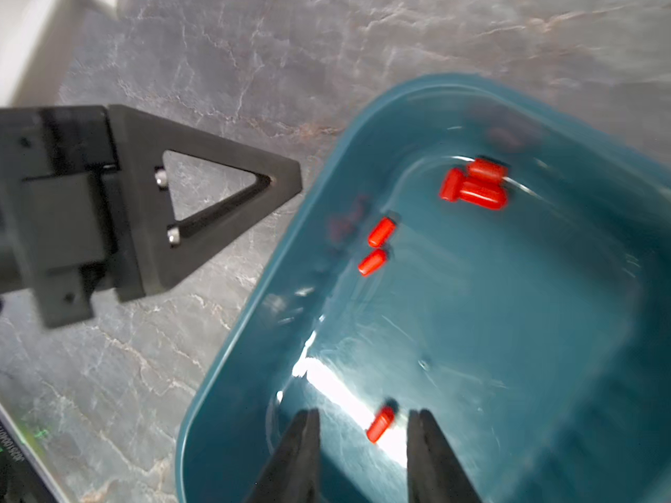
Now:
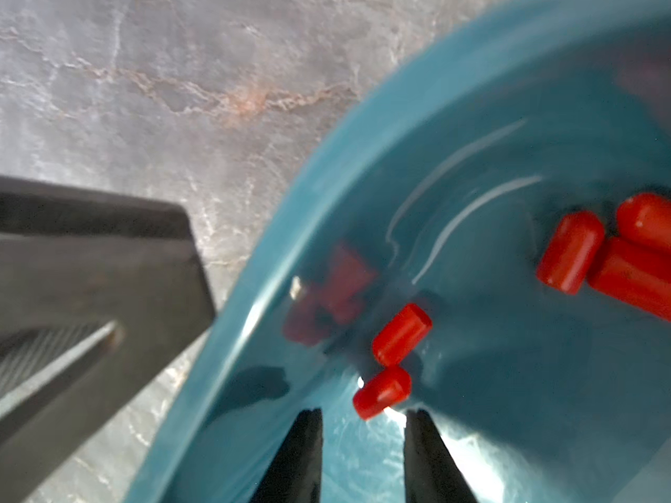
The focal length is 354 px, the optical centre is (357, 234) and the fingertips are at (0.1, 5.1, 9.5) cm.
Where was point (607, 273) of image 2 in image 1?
[463, 191]
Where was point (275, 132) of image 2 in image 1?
[322, 144]
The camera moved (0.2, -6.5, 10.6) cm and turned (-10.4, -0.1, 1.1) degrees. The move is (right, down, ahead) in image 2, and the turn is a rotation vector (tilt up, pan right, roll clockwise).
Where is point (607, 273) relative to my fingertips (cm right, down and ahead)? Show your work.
In image 1: (463, 191)
Lens distortion: small, but non-square pixels can throw off triangulation
Estimated depth ≈ 7.9 cm
Right of the camera = (x - centre x) × depth / focal length = (607 - 357) × 7.9 / 354 = 5.6 cm
Down from the camera = (y - centre y) × depth / focal length = (273 - 234) × 7.9 / 354 = 0.9 cm
Offset = (right, down, depth) - fingertips = (5.6, 0.9, 7.9) - (0.1, 5.1, 9.5) = (5.5, -4.2, -1.6) cm
Between the fingers? no
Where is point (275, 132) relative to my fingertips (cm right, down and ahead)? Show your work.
In image 1: (322, 144)
Lens distortion: small, but non-square pixels can throw off triangulation
Estimated depth ≈ 11.2 cm
Right of the camera ≈ -2.6 cm
Down from the camera ≈ -3.0 cm
Offset = (right, down, depth) - fingertips = (-2.6, -3.0, 11.2) - (0.1, 5.1, 9.5) = (-2.7, -8.1, 1.7) cm
Between the fingers? no
